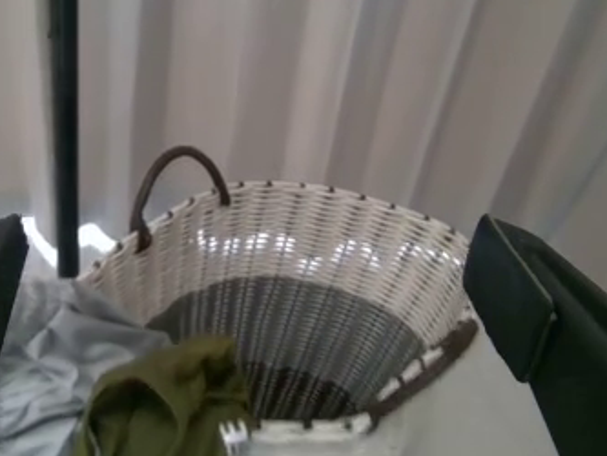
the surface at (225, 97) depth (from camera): 4.0 feet
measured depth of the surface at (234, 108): 4.1 feet
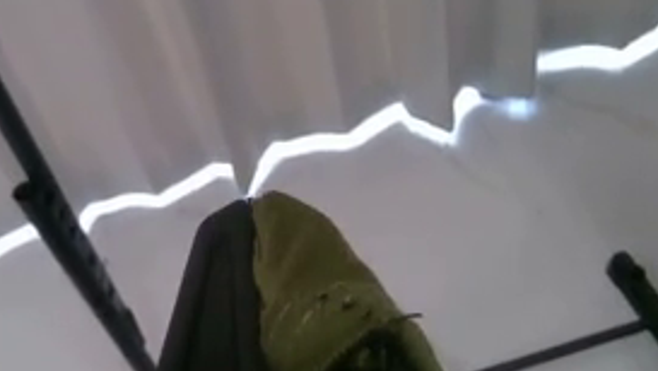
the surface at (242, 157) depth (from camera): 5.1 feet
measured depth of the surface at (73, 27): 4.2 feet
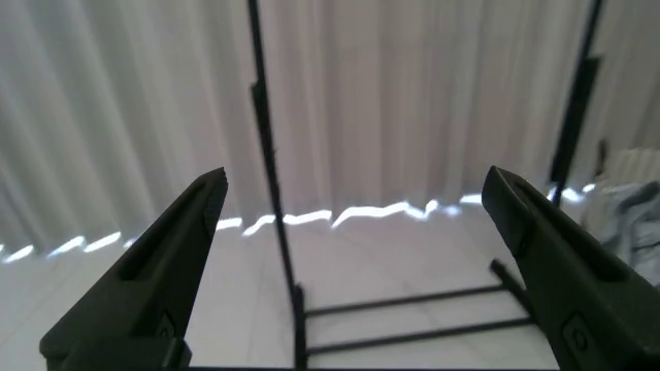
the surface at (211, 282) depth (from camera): 4.1 feet
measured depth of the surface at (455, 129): 4.7 feet
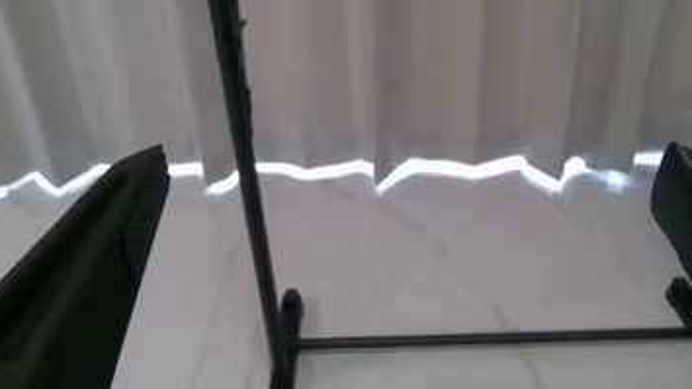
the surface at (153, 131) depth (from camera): 5.2 feet
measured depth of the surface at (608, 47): 4.5 feet
